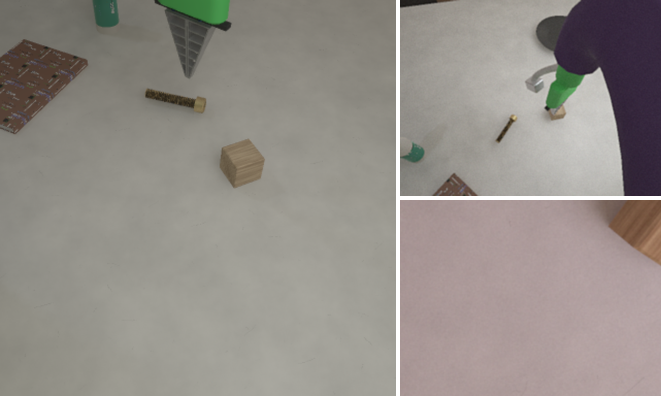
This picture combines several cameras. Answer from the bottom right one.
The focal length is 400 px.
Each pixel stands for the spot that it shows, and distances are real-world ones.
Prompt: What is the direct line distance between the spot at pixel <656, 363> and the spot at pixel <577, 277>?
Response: 76 millimetres

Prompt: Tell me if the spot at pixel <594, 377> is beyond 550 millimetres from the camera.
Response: no

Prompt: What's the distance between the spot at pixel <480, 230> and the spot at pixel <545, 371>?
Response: 96 millimetres

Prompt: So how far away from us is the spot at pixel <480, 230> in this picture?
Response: 207 millimetres

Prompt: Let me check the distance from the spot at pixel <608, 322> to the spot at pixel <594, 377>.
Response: 38 millimetres

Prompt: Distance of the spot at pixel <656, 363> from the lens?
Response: 248 millimetres

